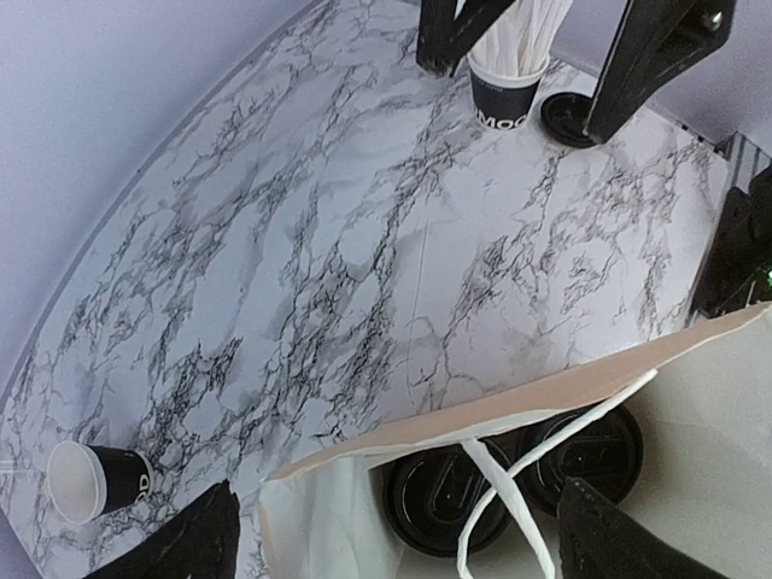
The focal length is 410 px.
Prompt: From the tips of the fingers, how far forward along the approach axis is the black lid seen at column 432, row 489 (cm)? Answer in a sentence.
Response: In the pointing direction, the distance still to close between the jaws and the black lid seen at column 432, row 489 is 10.0 cm.

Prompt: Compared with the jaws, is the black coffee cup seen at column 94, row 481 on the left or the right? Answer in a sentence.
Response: From the hand's current position, the black coffee cup seen at column 94, row 481 is to the left.

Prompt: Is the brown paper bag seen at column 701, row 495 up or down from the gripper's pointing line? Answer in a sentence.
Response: In the end effector's frame, the vertical direction toward the brown paper bag seen at column 701, row 495 is down.

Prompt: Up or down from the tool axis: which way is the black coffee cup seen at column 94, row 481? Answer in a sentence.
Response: To aim directly at the black coffee cup seen at column 94, row 481, the end effector must shift, in its own frame, down.

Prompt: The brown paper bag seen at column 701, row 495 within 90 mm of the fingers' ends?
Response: no

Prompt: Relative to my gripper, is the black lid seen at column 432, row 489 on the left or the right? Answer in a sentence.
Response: Relative to the gripper, the black lid seen at column 432, row 489 is on the right.

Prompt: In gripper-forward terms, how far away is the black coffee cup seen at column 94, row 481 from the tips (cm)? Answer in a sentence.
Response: For the fingertips to be even with the black coffee cup seen at column 94, row 481, the arm must advance 13.0 cm.

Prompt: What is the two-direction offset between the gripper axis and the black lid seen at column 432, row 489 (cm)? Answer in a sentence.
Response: The in-plane displacement from the gripper axis to the black lid seen at column 432, row 489 amounts to 2.3 cm right and 11.7 cm down.

